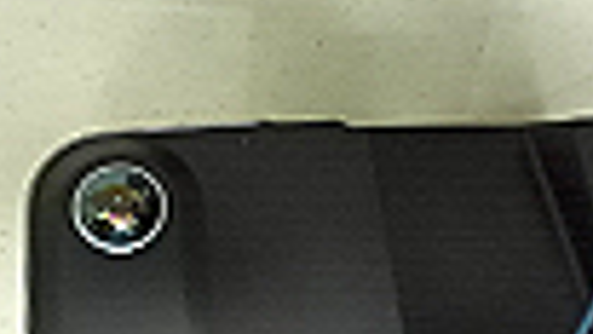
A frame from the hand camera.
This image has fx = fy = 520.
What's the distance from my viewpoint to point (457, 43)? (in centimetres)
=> 77.2 cm
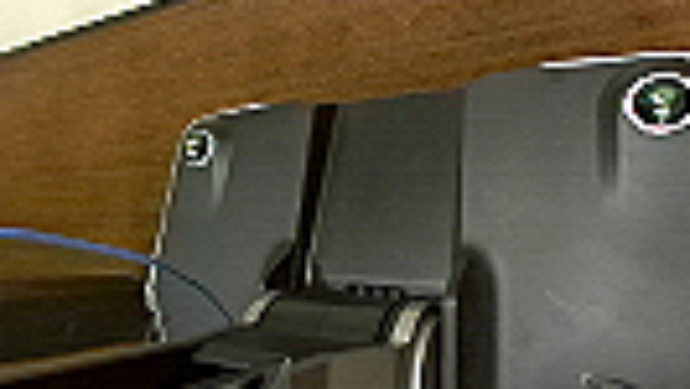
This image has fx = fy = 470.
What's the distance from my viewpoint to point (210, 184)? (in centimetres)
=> 63.6 cm
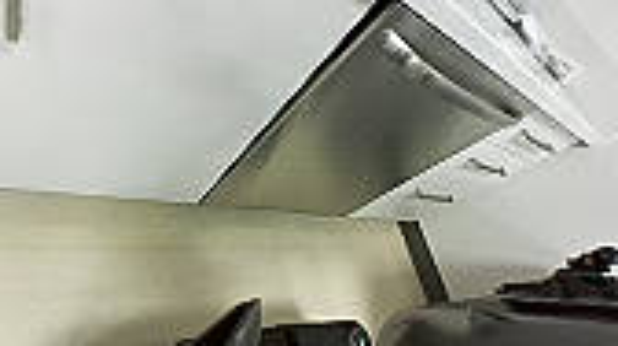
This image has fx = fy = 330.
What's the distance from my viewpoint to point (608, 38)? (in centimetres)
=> 116.1 cm
